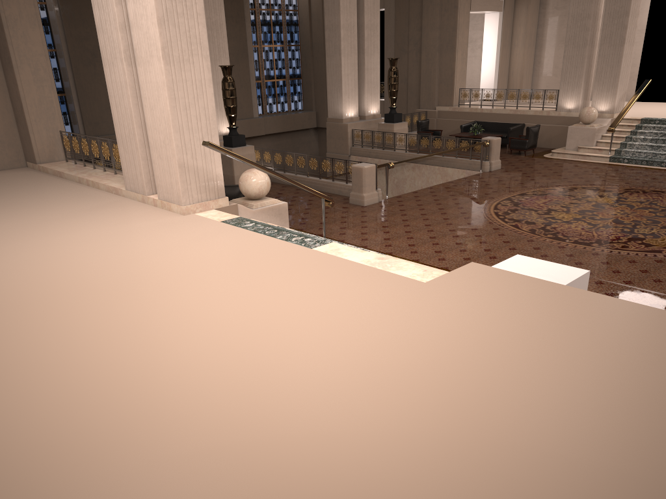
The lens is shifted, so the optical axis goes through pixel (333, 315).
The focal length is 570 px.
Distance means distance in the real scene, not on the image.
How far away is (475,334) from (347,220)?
7.08 m

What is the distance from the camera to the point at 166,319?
4.71 meters

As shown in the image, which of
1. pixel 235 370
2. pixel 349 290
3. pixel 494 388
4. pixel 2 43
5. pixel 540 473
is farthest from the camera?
pixel 2 43

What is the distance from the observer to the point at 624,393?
3486 millimetres

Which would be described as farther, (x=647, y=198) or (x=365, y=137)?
(x=365, y=137)

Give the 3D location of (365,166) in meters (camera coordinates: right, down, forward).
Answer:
(0.66, -3.06, 11.79)

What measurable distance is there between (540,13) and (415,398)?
79.5 ft

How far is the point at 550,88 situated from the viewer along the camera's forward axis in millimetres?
23378

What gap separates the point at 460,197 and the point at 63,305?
932 cm

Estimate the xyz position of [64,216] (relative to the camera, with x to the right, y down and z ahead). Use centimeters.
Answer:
(-378, -139, 807)

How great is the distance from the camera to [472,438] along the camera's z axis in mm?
3129

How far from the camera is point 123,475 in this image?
2951 mm

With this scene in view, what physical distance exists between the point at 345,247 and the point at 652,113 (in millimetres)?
15732

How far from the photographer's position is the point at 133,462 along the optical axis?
304cm

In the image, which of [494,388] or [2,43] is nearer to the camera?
[494,388]

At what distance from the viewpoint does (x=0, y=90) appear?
11.5 m

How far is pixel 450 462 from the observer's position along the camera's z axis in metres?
2.96

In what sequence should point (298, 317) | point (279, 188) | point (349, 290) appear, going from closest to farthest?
point (298, 317) < point (349, 290) < point (279, 188)

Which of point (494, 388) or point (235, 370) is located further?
point (235, 370)

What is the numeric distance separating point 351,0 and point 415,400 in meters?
16.7

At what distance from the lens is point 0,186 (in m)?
10.3

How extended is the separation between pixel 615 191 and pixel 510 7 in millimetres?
13787

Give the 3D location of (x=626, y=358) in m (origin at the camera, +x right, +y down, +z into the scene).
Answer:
(1.99, 0.29, 3.87)
